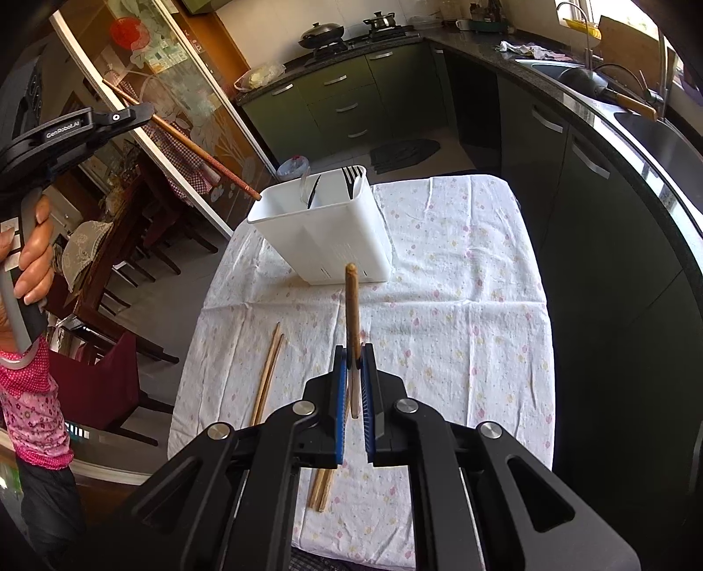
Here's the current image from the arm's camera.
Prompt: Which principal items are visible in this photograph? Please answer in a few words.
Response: Gripper, chopsticks, white container, forks, flowered tablecloth, cabinets, sink, stove, pans, chairs, a person's hand

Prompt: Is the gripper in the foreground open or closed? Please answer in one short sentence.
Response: The gripper is nearly closed, with its jaws brought together around an object.

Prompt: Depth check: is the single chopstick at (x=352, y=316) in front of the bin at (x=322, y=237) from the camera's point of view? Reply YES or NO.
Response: YES.

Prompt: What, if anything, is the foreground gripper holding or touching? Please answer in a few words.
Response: A brown wooden chopstick

